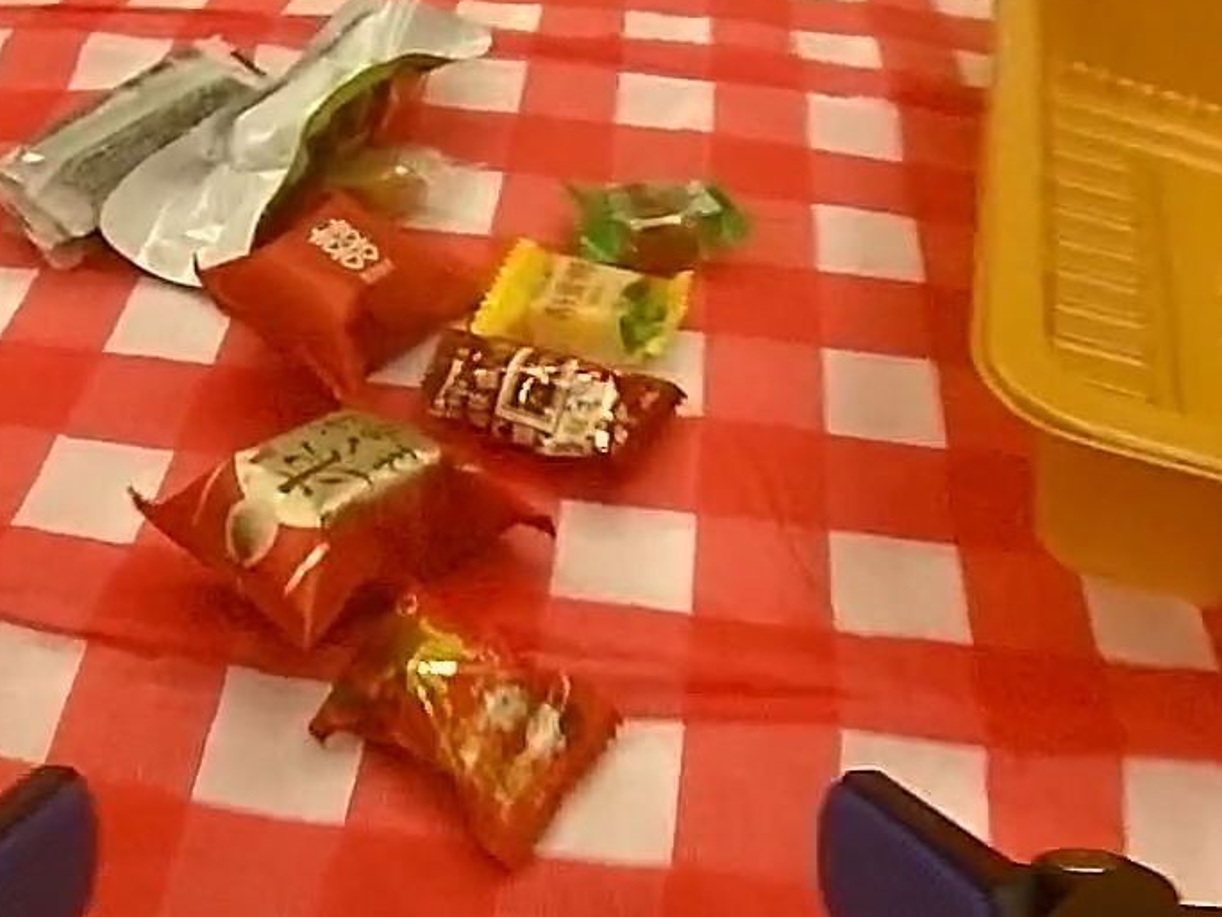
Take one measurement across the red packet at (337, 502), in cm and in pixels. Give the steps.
Physical size ≈ 3.4 cm
Opposite edges: (297, 426), (384, 589)
Apparent size = √((384 - 297)² + (589 - 426)²) = 185 px
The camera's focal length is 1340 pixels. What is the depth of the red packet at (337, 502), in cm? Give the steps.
Distance = focal length · physical size / apparent size = 1340 · 3.4 / 185 = 24.6 cm
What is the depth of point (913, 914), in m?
0.103
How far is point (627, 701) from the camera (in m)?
0.234
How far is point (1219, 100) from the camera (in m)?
0.380
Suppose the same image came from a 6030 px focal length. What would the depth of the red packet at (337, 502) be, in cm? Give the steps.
Distance = focal length · physical size / apparent size = 6030 · 3.4 / 185 = 110.8 cm
